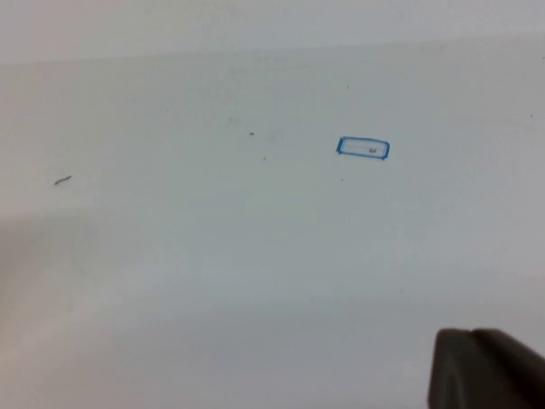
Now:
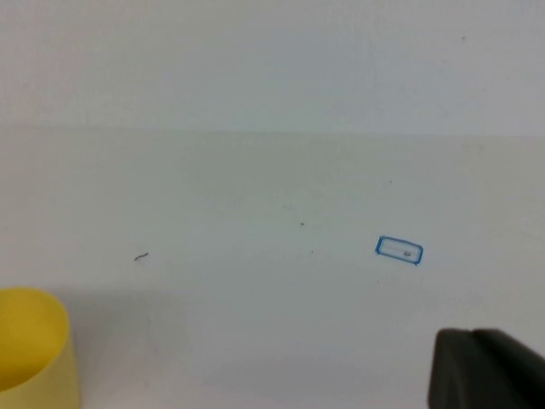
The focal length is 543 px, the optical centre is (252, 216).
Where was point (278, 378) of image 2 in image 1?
[233, 287]
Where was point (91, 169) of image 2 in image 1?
[1, 101]
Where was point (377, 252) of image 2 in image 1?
[339, 152]
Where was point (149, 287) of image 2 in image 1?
[72, 210]
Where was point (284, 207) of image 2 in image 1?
[229, 119]
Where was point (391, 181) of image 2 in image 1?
[346, 86]
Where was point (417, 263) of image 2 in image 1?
[384, 158]
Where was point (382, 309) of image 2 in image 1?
[349, 206]
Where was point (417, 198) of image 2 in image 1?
[377, 98]
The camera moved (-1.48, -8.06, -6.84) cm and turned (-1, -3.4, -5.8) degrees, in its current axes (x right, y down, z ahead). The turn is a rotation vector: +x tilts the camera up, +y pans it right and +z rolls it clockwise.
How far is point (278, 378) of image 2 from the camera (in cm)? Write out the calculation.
Match in image 1: (233, 287)
Lens distortion: small
Without the rotation = (233, 287) rotated by (1, 3.4, 5.8) degrees = (259, 277)
Parallax in y = 277 − 378 = -101 px
Pixels from centre = 277 − 216 = 61 px
Depth = (focal length × move down − pixels from centre × move ahead) ÷ parallax = (543 × (-8.06) − 61 × (-6.84)) ÷ (-101) = (-4376.58 − (-417.24)) ÷ (-101) = -3959.34 ÷ (-101) = 39.2 cm
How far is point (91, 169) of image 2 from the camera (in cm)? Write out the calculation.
Match in image 1: (1, 101)
Lens distortion: small
Without the rotation = (1, 101) rotated by (1, 3.4, 5.8) degrees = (51, 71)
Parallax in y = 71 − 169 = -98 px
Pixels from centre = 71 − 216 = -145 px
Depth = (focal length × move down − pixels from centre × move ahead) ÷ parallax = (543 × (-8.06) − (-145) × (-6.84)) ÷ (-98) = (-4376.58 − 991.8) ÷ (-98) = -5368.38 ÷ (-98) = 54.8 cm
